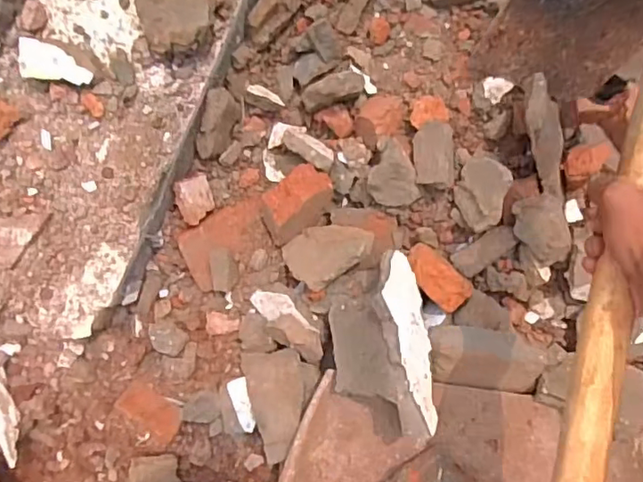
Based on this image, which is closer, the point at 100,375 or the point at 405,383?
the point at 405,383

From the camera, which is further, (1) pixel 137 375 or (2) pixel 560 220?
(1) pixel 137 375

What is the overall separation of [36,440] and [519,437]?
1.860ft

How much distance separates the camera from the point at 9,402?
63.7cm

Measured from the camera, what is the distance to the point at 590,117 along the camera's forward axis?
66.8cm

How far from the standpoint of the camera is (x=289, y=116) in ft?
2.25

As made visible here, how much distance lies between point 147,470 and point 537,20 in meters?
0.68

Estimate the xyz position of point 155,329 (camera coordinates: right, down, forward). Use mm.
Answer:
(-202, 107, 685)

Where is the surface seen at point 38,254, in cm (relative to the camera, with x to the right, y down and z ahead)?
(-30.9, 1.5, 61.8)

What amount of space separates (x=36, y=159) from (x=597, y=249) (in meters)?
0.56

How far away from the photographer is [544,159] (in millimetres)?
622

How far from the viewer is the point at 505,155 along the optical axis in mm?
690

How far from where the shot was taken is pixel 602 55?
635 millimetres

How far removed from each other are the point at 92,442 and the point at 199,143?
1.213ft

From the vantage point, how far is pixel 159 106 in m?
0.60

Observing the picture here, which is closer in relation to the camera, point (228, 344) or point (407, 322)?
point (407, 322)

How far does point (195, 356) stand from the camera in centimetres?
69.9

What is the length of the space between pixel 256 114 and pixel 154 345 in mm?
304

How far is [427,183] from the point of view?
636 mm

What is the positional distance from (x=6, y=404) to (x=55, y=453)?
8.4 cm

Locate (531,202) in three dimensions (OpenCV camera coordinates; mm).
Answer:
(235, -43, 627)
